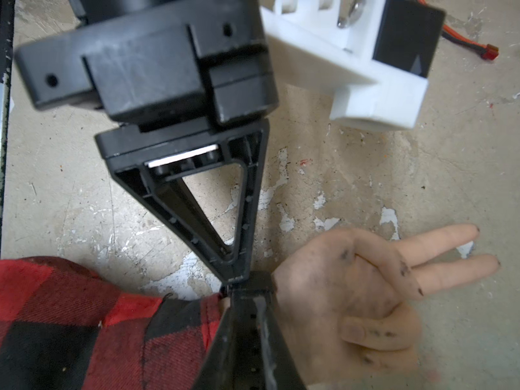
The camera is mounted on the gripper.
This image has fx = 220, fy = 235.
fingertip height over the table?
The tips are 8.2cm up.
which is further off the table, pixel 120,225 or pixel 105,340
It's pixel 105,340.
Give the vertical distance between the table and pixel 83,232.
It's 0.0cm up.
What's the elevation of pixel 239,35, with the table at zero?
Its height is 13.5cm.
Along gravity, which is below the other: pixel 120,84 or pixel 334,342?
Pixel 334,342 is lower.
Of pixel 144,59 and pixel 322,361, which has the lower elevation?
It's pixel 322,361.
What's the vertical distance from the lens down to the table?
The camera is at 18.4cm.
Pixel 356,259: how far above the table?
Its height is 5.1cm.
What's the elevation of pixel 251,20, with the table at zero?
It's 13.6cm up.
